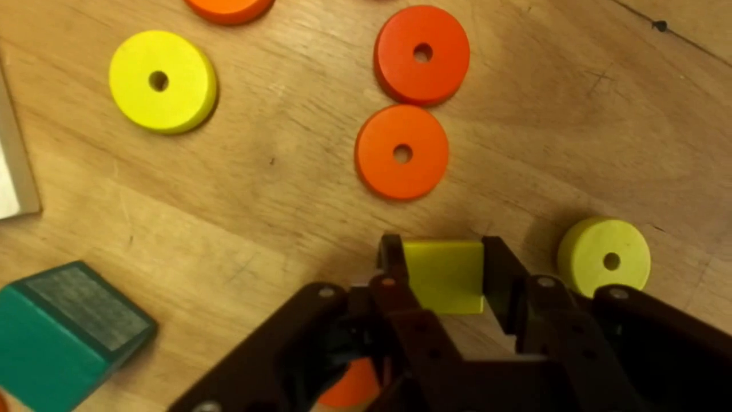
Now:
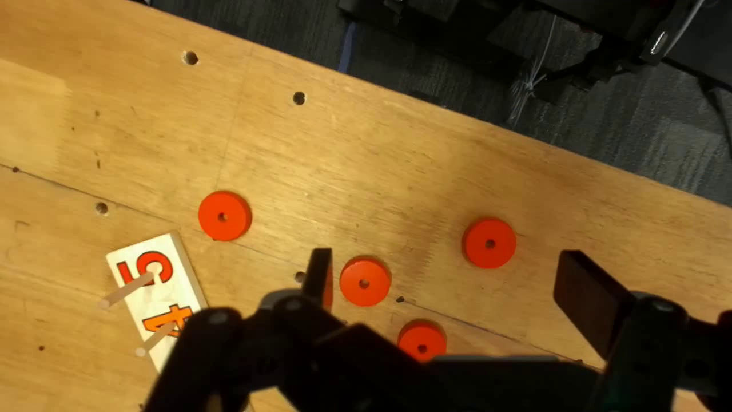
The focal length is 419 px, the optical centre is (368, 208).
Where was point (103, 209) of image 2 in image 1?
out of view
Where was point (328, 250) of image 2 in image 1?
on the gripper
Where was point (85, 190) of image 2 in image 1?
out of view
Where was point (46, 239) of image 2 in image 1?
out of view
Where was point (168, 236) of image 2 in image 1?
out of view
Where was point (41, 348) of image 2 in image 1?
out of view
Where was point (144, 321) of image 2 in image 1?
out of view
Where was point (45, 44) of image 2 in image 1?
out of view
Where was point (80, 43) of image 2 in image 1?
out of view
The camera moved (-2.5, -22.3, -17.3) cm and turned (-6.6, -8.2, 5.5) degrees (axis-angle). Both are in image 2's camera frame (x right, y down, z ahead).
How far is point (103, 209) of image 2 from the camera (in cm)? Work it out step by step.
In image 1: out of view, so can't triangulate
Estimated depth ≈ 31.7 cm
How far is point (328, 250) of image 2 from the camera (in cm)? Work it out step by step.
In image 1: it moves with the camera, so can't triangulate
Estimated depth ≈ 15.2 cm
